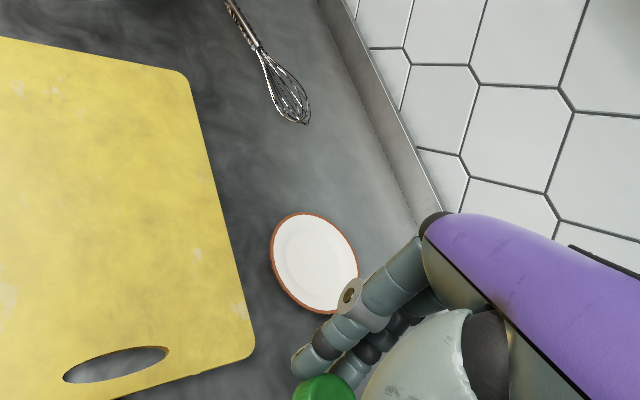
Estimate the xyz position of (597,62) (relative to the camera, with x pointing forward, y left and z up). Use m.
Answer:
(0.514, -0.357, 0.177)

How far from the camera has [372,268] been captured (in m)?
0.590

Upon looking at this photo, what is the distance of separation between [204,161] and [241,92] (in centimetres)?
16.7

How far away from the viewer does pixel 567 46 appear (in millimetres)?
539

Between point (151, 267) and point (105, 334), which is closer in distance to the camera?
point (105, 334)

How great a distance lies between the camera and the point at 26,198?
35.8 cm

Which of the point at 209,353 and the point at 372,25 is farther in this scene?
the point at 372,25

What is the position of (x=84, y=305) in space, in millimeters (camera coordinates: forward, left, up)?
(344, 203, -91)

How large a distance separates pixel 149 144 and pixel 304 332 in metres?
0.283

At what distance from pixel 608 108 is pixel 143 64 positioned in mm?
601

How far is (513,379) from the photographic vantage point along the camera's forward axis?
0.066 meters

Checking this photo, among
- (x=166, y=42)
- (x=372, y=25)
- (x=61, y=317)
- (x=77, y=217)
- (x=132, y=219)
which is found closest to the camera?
(x=61, y=317)

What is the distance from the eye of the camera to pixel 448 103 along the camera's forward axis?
67.6cm

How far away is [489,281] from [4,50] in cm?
51.9

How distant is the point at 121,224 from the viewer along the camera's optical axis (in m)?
0.396

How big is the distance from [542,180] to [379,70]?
1.224ft

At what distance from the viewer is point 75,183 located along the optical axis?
15.34 inches

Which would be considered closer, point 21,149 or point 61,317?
point 61,317

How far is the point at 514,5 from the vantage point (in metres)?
0.592

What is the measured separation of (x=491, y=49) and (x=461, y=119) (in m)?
0.113

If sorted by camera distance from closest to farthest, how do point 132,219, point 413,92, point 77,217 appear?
1. point 77,217
2. point 132,219
3. point 413,92

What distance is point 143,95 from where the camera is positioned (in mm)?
488

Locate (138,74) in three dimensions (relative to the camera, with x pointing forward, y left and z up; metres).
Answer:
(0.499, 0.227, 0.157)
